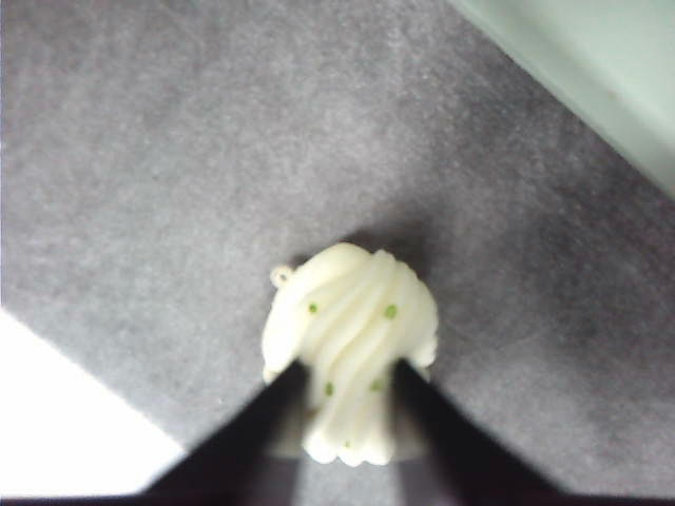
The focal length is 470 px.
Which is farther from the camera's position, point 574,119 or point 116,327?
point 116,327

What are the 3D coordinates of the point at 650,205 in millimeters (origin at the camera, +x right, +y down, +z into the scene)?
(78, -12, 122)

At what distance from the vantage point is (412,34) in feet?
0.390

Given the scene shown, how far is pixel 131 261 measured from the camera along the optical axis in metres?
0.139

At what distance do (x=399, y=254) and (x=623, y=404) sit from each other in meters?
0.076

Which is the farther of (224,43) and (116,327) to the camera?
(116,327)

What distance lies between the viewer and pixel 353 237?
0.131 m

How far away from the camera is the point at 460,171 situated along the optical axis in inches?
4.92

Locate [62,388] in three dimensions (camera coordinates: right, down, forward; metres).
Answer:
(-0.089, 0.043, 0.150)

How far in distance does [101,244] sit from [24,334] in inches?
1.61

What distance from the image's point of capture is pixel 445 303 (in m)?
0.133

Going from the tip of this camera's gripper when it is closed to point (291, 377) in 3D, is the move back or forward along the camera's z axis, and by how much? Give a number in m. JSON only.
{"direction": "back", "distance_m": 0.019}

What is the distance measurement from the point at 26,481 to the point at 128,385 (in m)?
0.055

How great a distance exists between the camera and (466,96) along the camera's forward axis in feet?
0.396

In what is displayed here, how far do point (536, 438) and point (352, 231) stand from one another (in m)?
0.081

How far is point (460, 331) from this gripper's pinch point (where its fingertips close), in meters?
0.034

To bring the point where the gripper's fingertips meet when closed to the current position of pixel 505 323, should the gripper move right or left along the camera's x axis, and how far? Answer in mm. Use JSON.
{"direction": "right", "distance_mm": 43}

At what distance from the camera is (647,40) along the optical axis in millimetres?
113

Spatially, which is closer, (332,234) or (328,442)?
(328,442)

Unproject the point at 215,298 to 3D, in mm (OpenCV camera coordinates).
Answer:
(-38, 14, 139)

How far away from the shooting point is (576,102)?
118 millimetres

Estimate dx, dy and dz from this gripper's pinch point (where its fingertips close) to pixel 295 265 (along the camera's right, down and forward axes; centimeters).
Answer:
(-1.5, -2.6, 1.1)

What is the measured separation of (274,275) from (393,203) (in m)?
0.039

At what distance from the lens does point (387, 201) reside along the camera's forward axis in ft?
0.421

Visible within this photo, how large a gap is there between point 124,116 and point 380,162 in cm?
7.0
